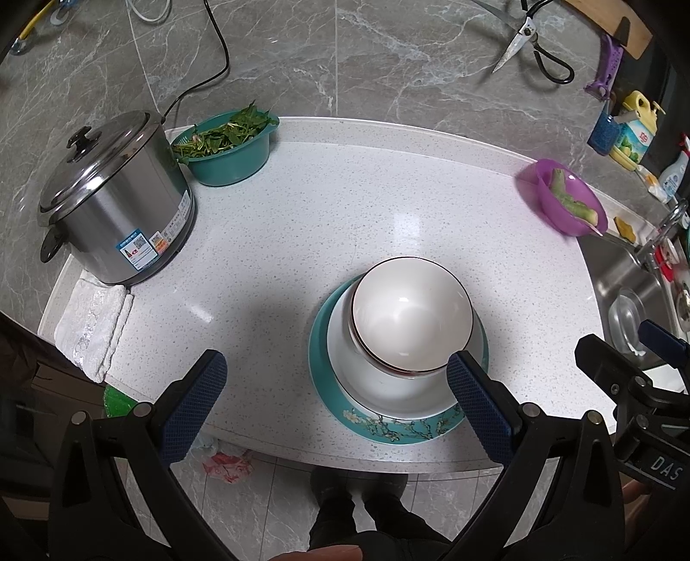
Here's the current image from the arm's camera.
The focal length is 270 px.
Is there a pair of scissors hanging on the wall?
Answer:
Yes, a pair of scissors with black handles hangs on the grey wall.
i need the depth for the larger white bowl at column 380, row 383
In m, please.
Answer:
0.309 metres.
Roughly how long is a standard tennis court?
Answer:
A standard tennis court is about 23.8 metres (78 feet) long.
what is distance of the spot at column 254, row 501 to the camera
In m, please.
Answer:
1.011 metres.
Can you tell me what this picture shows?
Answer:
A gripper's view looks down on a speckled white kitchen counter with stacked dishes, a lidded metal cooker, a tub of leafy greens and a sink off to the right.
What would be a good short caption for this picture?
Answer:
Stacked dishes on a kitchen counter
